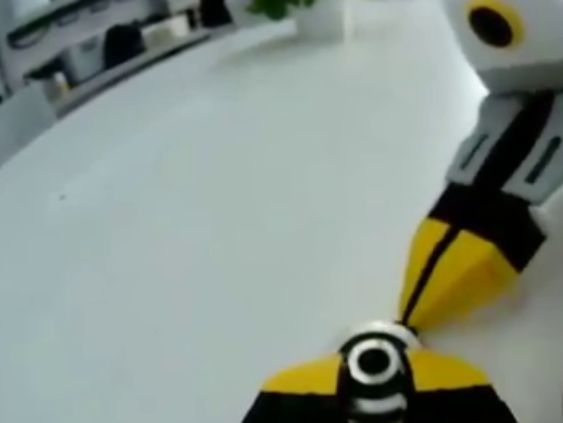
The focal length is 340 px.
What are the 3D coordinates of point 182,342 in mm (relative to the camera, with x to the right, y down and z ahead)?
(-57, 70, 173)

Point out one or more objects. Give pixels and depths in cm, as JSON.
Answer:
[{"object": "wheel", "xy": [376, 361], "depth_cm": 11.9}]

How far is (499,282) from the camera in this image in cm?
11.9

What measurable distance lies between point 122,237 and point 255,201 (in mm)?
120

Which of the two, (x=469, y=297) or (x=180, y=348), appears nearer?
(x=469, y=297)

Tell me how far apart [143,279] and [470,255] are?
7.87 inches

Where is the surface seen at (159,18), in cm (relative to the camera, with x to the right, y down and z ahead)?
(-107.2, -149.0, 232.0)

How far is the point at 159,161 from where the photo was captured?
0.36m

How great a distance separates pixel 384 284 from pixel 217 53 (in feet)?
2.88

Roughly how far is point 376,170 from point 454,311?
0.14 metres

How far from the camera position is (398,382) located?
110 mm

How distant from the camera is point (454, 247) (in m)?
0.13

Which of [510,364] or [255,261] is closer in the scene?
[510,364]

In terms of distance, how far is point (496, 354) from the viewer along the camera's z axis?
0.389 ft

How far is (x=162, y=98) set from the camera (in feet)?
1.95

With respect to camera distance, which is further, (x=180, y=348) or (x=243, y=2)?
(x=243, y=2)

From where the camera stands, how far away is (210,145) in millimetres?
360

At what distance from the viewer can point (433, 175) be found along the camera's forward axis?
0.748ft
